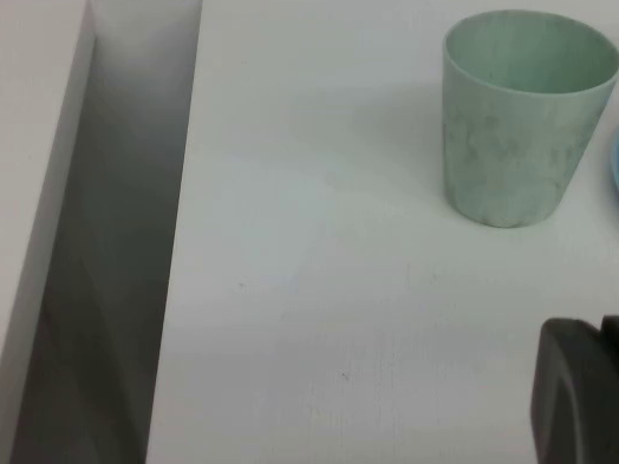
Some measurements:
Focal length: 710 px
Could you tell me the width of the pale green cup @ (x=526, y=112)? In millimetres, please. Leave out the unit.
71
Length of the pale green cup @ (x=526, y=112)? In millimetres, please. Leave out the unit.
108
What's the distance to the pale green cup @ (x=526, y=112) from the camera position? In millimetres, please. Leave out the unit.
308
